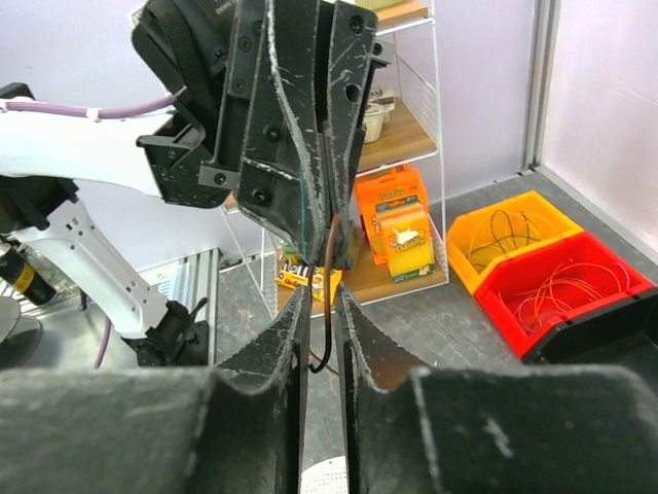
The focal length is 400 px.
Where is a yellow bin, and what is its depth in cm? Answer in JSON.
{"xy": [504, 231], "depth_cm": 68.1}
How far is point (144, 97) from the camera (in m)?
0.68
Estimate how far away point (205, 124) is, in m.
0.28
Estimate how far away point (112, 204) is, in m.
0.79
